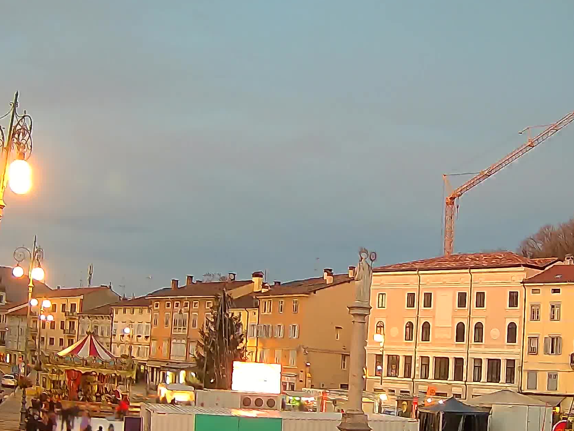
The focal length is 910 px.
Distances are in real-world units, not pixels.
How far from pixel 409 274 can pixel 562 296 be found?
12213 millimetres

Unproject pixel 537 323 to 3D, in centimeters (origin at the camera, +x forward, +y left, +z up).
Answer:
(5926, -1674, -719)

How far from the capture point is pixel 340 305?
258 ft

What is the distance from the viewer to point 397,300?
220ft

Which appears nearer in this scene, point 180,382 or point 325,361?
point 180,382

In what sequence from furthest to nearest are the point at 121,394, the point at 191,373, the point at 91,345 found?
the point at 191,373 > the point at 121,394 > the point at 91,345

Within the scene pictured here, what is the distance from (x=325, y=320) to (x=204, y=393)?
4096 centimetres

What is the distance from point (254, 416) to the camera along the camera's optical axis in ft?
96.1

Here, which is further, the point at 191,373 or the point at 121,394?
the point at 191,373

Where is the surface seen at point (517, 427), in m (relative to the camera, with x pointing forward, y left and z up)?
(44.11, -11.50, -10.57)

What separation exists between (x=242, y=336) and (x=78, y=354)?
24.0m

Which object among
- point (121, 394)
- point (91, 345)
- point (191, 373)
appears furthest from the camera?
point (191, 373)

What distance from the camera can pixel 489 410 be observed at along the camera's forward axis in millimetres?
44754

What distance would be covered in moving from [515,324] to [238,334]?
72.0 ft

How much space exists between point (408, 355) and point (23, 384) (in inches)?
1093

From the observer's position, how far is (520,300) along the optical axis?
199ft

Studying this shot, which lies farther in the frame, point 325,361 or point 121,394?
point 325,361

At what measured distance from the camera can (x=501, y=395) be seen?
47.1 metres

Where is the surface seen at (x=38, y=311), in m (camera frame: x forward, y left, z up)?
(56.57, 14.63, -5.80)

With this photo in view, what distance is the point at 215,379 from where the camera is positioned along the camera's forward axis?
62781 mm

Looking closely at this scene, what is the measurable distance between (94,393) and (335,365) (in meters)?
28.8

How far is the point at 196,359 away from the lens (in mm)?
70273

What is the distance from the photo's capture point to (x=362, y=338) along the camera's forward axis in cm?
2286
